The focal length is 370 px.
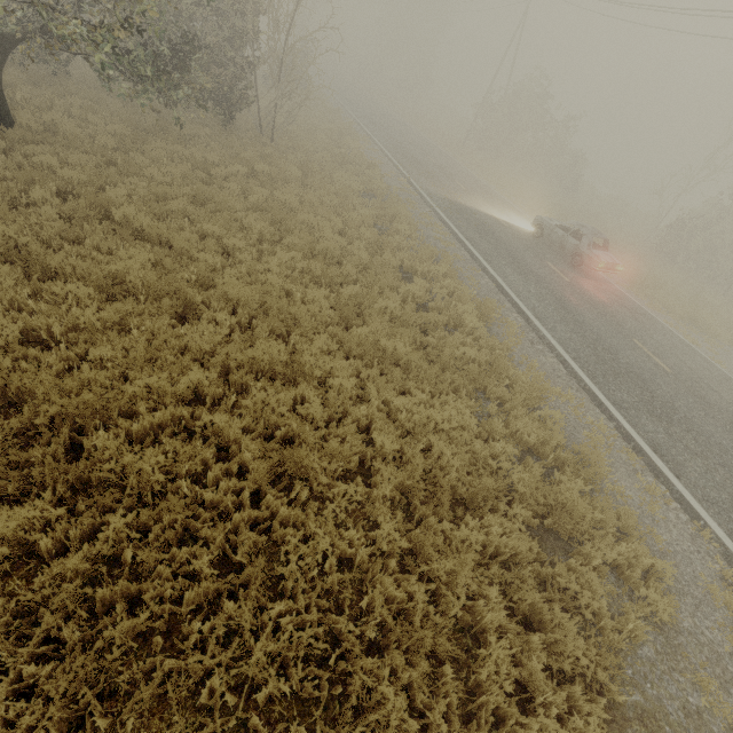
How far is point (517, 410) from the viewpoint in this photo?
731 cm

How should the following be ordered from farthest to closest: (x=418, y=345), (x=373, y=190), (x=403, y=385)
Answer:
(x=373, y=190) > (x=418, y=345) > (x=403, y=385)

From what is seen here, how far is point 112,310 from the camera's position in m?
5.88

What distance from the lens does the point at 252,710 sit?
339cm

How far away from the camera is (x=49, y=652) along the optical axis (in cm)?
313

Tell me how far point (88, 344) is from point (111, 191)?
5110mm

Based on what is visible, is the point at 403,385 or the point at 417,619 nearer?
the point at 417,619

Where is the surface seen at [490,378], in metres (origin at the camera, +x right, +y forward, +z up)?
(2.47, 7.27, -0.24)

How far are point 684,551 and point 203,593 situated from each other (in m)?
7.40

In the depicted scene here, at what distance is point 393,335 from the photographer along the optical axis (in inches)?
317

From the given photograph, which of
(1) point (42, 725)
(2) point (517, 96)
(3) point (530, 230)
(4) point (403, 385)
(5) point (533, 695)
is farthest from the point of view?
(2) point (517, 96)

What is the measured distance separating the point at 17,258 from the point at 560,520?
10.2 meters

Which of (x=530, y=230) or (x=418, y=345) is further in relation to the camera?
(x=530, y=230)

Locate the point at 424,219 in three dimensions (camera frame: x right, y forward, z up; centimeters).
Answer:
(243, 1543, 620)

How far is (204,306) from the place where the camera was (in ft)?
22.8

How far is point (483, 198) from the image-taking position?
20609 millimetres

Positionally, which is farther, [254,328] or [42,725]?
[254,328]

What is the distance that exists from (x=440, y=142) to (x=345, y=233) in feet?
95.2

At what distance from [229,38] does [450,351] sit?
53.0 ft

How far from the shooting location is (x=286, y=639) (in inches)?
145

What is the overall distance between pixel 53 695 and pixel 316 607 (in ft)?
7.45

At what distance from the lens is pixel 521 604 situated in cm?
459

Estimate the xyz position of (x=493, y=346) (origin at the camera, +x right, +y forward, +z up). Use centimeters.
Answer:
(301, 872, 48)
